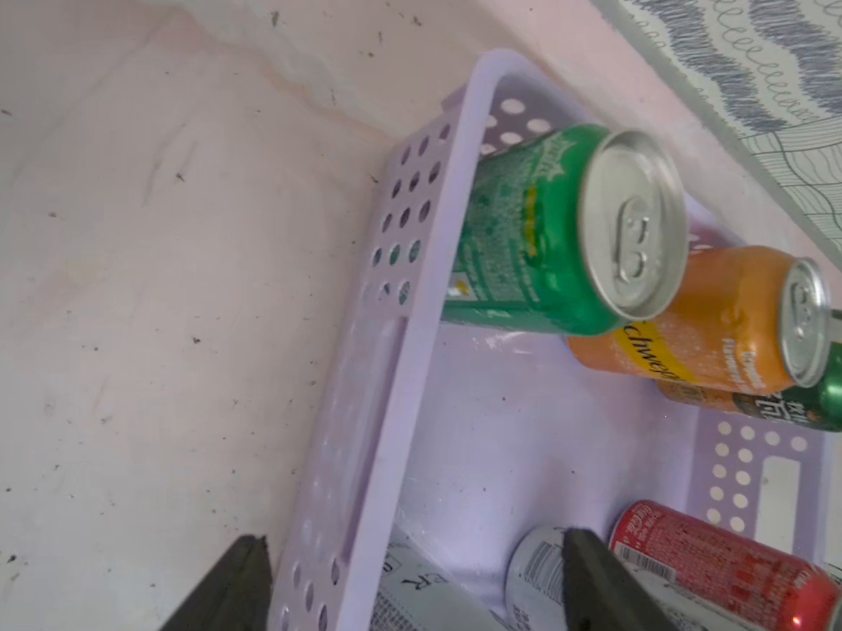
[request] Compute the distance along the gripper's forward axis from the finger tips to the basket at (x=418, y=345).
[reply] about 0.059 m
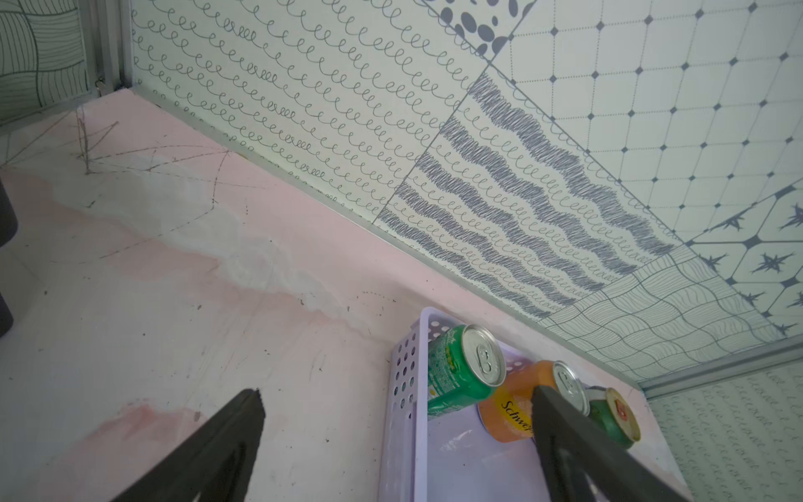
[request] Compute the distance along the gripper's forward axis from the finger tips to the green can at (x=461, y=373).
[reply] about 0.111 m
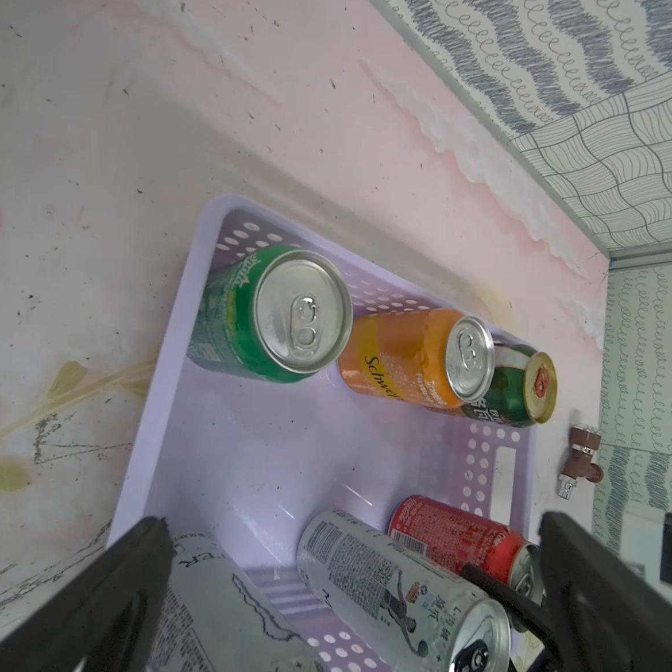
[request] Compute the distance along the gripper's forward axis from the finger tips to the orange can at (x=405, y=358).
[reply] about 0.160 m
